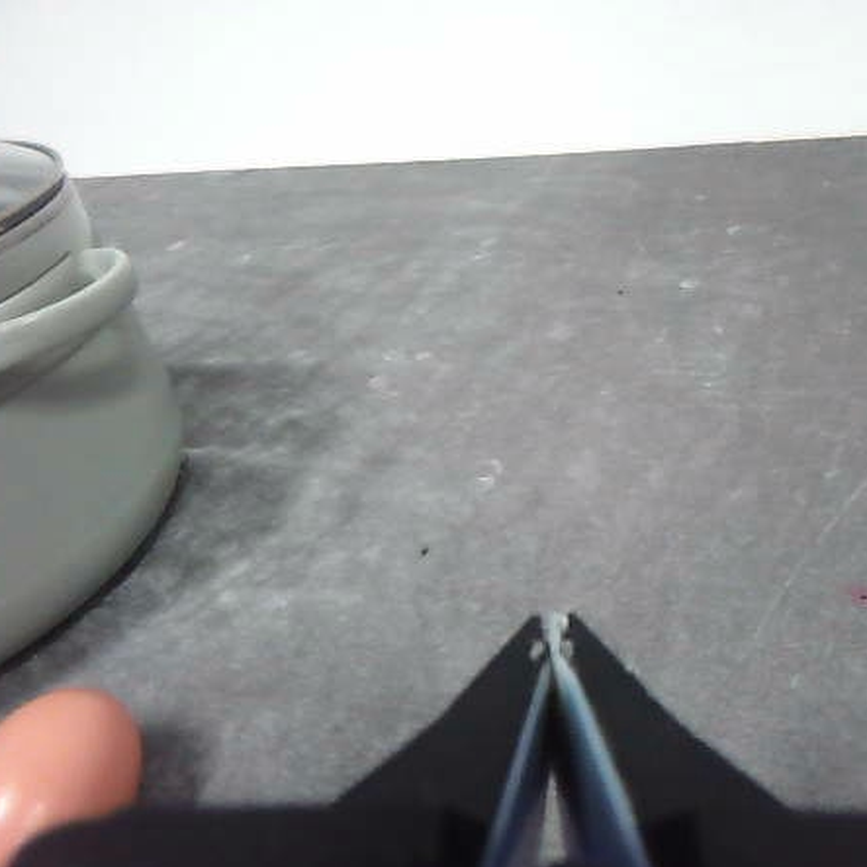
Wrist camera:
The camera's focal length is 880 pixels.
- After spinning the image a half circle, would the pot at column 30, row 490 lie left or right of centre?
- Right
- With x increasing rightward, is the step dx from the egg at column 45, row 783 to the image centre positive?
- Yes
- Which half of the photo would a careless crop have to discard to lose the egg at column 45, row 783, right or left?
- Left
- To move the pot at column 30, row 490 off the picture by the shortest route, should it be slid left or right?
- Left
